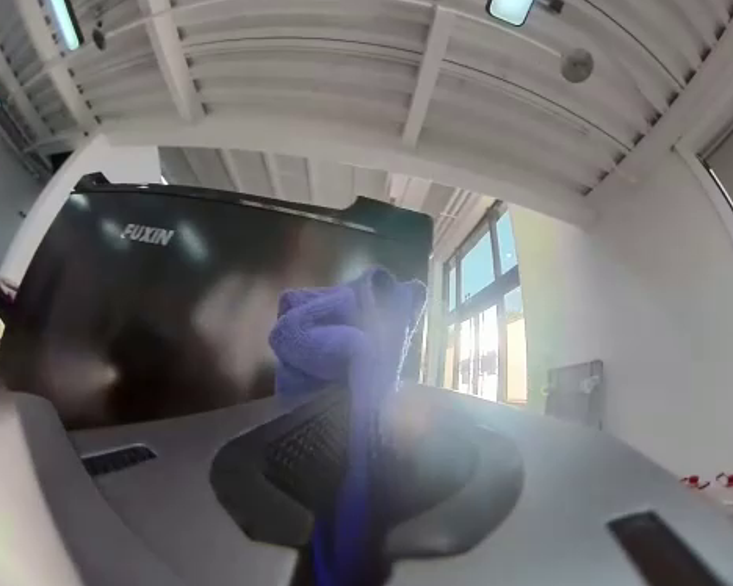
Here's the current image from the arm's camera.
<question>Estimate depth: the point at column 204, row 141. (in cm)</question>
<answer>I'd estimate 160.8 cm.</answer>
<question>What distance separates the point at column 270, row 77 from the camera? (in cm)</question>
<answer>Looks like 128.7 cm.</answer>
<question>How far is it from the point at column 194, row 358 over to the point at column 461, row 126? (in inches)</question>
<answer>roughly 81.7 in</answer>
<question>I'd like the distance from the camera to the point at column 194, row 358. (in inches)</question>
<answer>4.6 in or so.</answer>
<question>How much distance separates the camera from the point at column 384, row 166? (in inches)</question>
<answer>Depth: 67.1 in.</answer>
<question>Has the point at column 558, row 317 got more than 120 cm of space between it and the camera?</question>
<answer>yes</answer>
